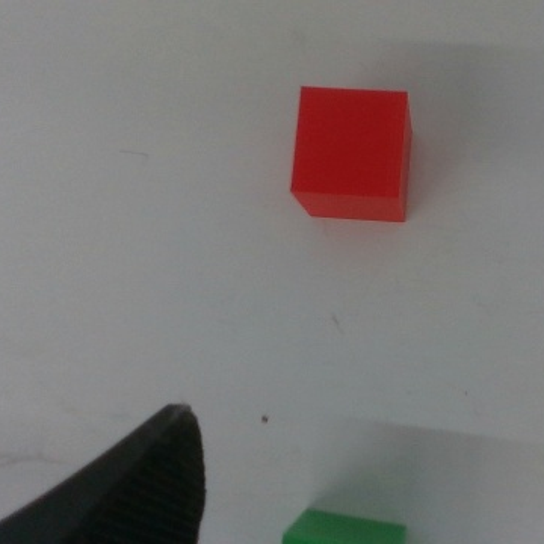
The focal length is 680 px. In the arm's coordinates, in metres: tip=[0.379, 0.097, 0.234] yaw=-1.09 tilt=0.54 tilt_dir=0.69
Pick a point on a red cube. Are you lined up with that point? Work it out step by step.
Red cube: pixel (351, 160)
Spot straight below the gripper: (443, 413)
Offset right in the picture ≈ -0.037 m
Offset up in the picture ≈ 0.111 m
Picture right, in the arm's axes = (cos(yaw), sin(yaw)) = (cos(-1.09), sin(-1.09)) = (0.462, -0.887)
Picture up, in the arm's axes = (-sin(yaw), cos(yaw)) = (0.887, 0.462)
Move = offset right · picture right + offset up · picture up = -0.037 · (0.462, -0.887) + 0.111 · (0.887, 0.462) = (0.081, 0.084) m
New position = tip + move = (0.379, 0.097) + (0.081, 0.084) = (0.460, 0.181) m
Length of the move = √(0.081² + 0.084²) = 0.117 m
Lined up (within 0.02 m)? 0.117 ≥ 0.02, so no
